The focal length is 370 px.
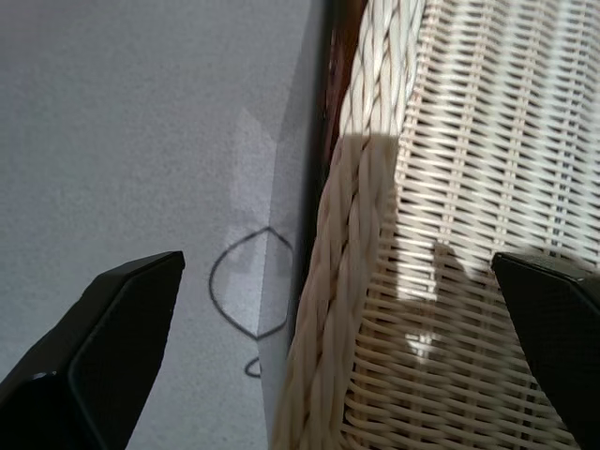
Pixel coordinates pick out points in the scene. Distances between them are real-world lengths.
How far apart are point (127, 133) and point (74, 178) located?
10.5 centimetres

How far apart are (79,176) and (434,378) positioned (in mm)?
571

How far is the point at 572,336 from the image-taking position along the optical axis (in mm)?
73

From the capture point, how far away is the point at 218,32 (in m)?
0.553

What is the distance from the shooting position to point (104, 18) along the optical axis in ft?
1.857

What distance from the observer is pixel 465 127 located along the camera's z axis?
15.7 cm

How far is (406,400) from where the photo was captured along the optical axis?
0.144 metres

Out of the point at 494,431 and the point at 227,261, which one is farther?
the point at 227,261

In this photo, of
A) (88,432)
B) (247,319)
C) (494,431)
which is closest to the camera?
(88,432)

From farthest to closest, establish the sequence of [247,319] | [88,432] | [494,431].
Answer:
[247,319], [494,431], [88,432]

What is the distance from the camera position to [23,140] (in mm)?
558

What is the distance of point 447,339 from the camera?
14.8 centimetres

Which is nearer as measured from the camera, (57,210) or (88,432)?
(88,432)

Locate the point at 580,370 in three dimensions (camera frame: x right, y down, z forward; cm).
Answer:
(5.6, 2.8, 7.1)

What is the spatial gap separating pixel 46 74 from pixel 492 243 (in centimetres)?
67.4

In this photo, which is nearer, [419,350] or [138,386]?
[138,386]

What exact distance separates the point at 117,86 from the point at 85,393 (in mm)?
599

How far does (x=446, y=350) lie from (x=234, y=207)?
431 millimetres

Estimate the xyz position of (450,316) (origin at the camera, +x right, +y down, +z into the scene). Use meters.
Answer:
(0.063, 0.036, 0.149)

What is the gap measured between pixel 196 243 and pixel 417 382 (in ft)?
1.453

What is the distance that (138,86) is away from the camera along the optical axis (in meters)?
0.555

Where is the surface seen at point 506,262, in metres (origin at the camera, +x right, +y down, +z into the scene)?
(0.055, 0.009, 0.096)

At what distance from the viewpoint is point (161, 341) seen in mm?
98
